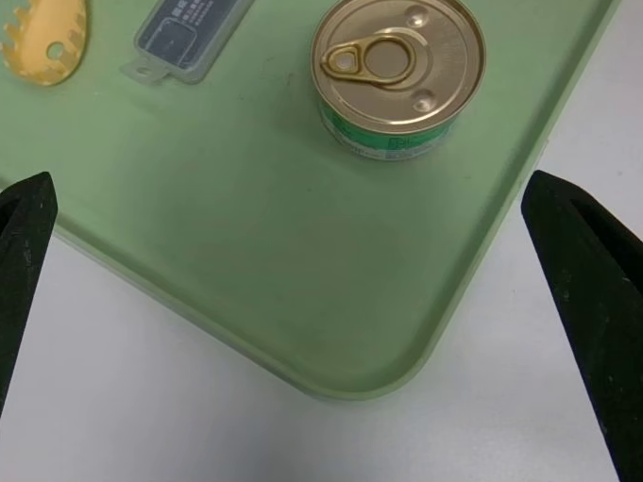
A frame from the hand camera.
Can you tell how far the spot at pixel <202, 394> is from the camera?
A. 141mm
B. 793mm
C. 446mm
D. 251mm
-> D
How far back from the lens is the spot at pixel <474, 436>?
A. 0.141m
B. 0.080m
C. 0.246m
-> C
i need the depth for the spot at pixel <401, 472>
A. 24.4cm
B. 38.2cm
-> A
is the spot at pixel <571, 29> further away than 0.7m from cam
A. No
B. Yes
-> A
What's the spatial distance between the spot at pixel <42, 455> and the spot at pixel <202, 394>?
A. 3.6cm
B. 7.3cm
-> B
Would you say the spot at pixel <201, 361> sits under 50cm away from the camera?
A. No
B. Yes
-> B
